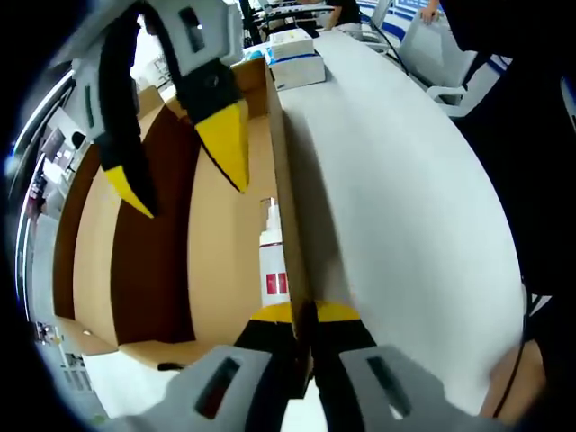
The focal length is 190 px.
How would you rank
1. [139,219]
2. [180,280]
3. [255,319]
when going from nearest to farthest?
1. [255,319]
2. [139,219]
3. [180,280]

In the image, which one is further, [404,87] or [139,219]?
[404,87]

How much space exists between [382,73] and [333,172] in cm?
27.5

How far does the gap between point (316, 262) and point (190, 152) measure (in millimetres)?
241

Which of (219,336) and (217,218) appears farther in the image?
(217,218)

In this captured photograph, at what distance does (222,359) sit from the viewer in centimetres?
4.8

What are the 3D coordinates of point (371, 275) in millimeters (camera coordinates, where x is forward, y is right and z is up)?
(152, 63, -50)

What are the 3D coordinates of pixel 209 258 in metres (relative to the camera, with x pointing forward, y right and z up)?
(0.182, -0.095, -0.043)

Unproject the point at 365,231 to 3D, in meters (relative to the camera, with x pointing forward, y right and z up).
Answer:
(0.167, 0.061, -0.012)

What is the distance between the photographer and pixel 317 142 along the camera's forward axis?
21.4 cm

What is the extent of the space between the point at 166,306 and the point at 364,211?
22.8cm

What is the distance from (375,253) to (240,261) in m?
0.127

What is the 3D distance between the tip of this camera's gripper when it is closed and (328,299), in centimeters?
4.3

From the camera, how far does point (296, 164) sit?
8.14 inches

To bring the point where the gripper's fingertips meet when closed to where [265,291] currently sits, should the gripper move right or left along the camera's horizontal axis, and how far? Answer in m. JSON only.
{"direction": "left", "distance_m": 0.023}

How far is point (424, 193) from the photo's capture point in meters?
0.169

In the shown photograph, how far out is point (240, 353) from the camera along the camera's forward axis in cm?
5.3

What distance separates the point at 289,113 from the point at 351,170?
13.1 cm

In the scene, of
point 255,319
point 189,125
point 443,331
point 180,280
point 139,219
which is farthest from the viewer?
point 189,125

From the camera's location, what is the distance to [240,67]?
168 millimetres

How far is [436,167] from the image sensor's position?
0.177m

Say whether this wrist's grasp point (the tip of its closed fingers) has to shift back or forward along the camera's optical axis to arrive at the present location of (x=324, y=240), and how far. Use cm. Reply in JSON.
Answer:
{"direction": "forward", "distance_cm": 4.7}

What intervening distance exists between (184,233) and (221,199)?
6.5 centimetres

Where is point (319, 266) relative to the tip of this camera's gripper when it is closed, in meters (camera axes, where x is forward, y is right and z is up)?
(0.039, 0.021, 0.008)

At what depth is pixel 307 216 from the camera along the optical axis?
0.598ft

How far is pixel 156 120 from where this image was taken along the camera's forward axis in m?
0.170

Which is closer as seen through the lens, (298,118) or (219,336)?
(219,336)
